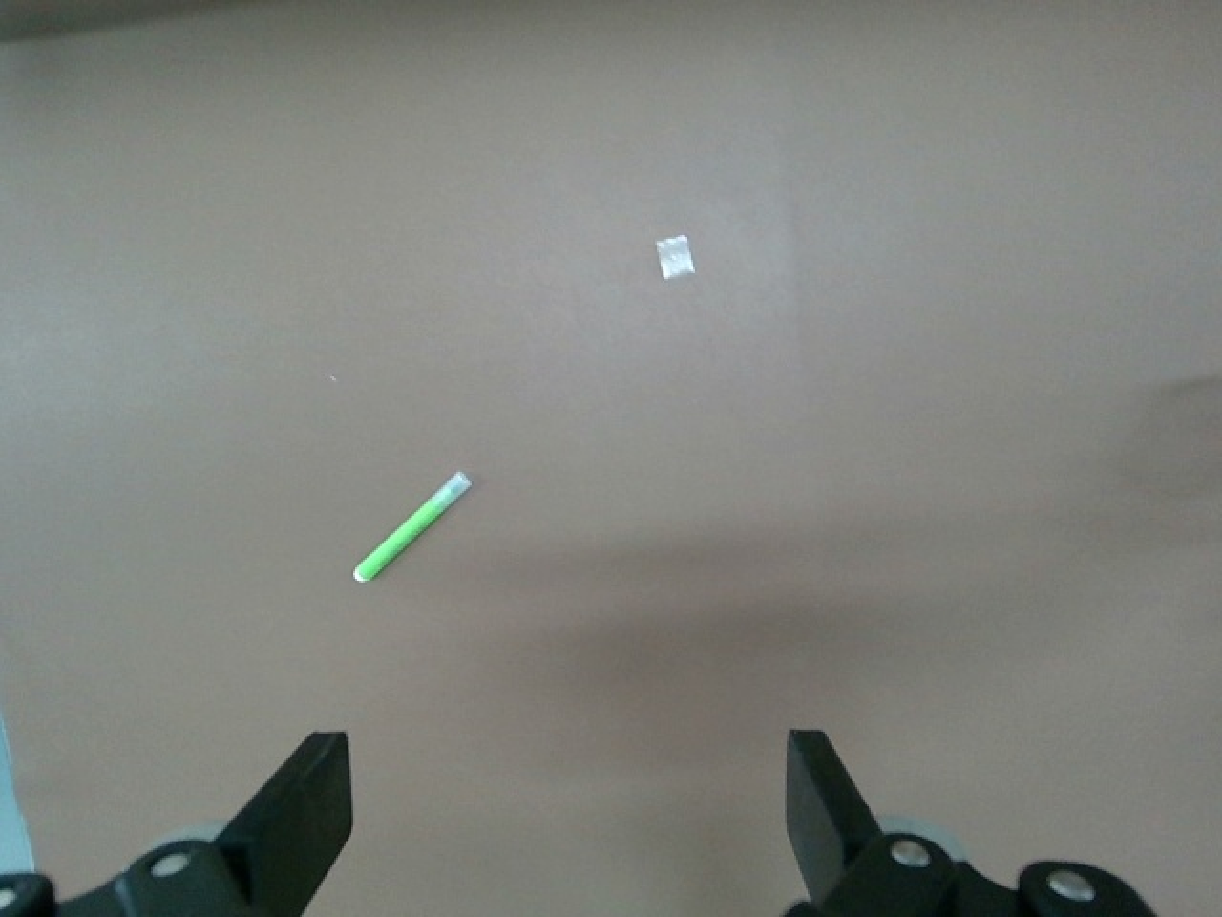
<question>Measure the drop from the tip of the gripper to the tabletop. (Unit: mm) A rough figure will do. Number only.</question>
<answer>453</answer>
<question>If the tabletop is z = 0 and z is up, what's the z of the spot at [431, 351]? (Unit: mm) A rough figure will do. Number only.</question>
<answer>0</answer>
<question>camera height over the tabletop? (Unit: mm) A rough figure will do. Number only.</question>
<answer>606</answer>
